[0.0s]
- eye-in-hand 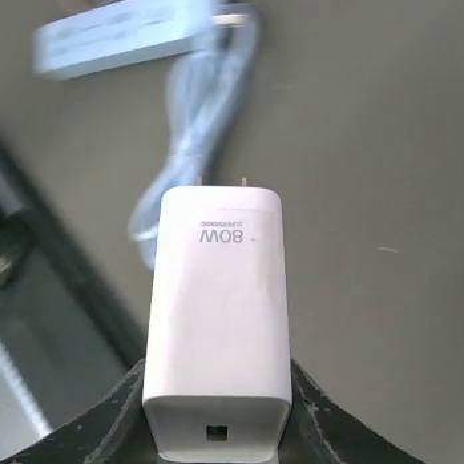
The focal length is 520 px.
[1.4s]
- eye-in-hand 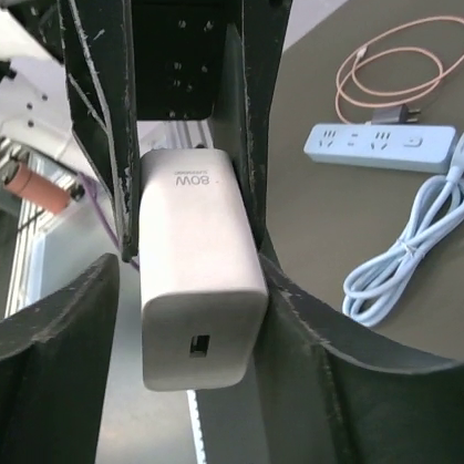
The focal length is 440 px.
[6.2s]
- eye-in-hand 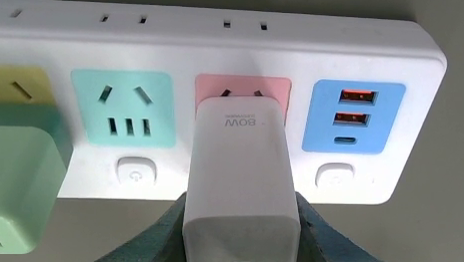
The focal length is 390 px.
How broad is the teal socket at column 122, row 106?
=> Approximately 3.2 cm.
